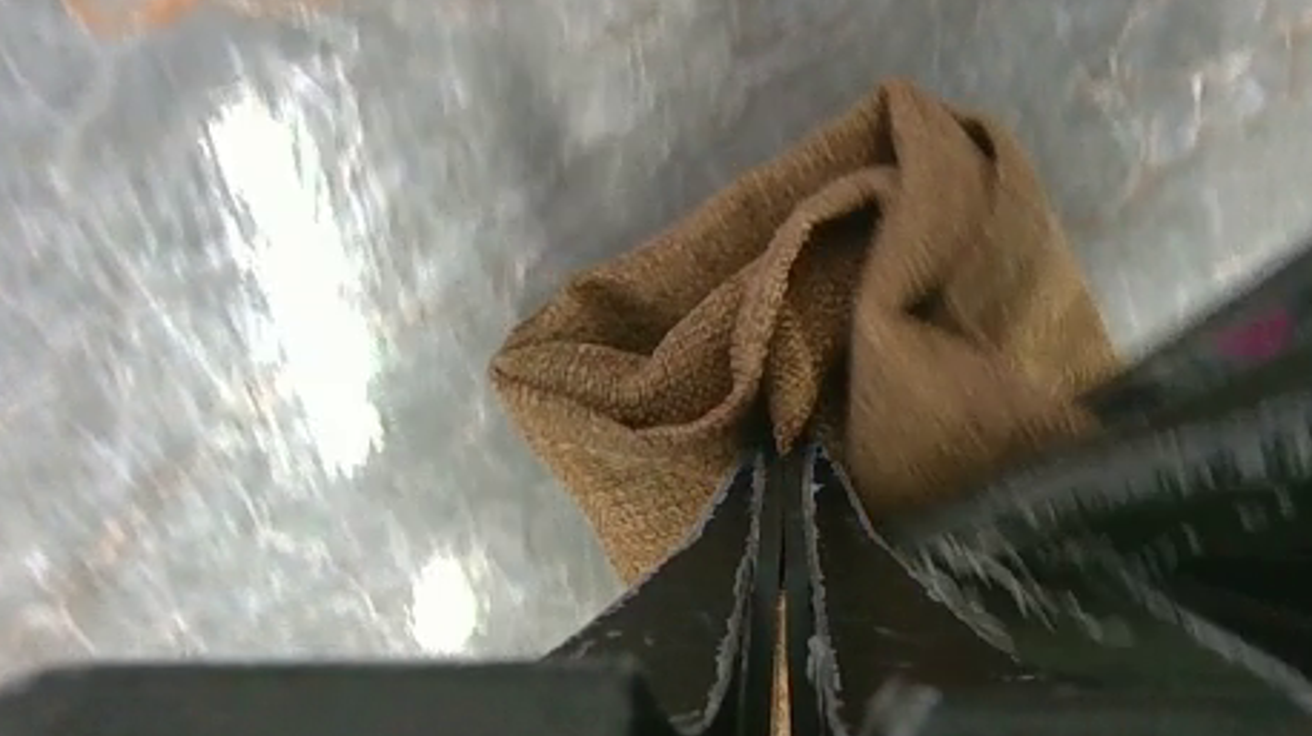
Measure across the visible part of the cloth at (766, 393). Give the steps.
Real span ≈ 7.3 cm
Edges: (583, 509), (1052, 215)
Span in pixels = √((1052 - 583)² + (509 - 215)²) = 554 px
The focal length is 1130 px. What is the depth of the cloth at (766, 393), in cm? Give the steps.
Depth = focal length × real span / span in pixels = 1130 × 7.3 / 554 = 14.9 cm
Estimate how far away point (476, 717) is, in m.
0.033
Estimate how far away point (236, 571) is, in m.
0.162
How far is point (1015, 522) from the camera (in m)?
0.112
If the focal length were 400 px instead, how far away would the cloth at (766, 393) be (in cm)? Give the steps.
Depth = focal length × real span / span in pixels = 400 × 7.3 / 554 = 5.3 cm
